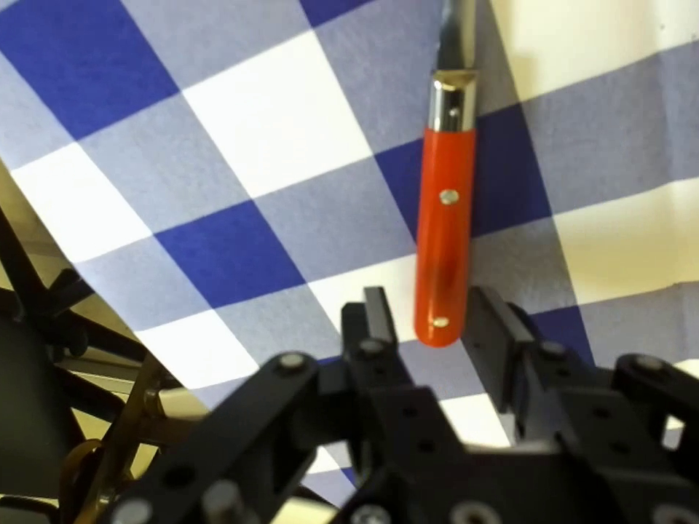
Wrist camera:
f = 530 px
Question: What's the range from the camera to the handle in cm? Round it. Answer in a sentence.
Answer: The camera sees the handle at a depth of 16 cm.

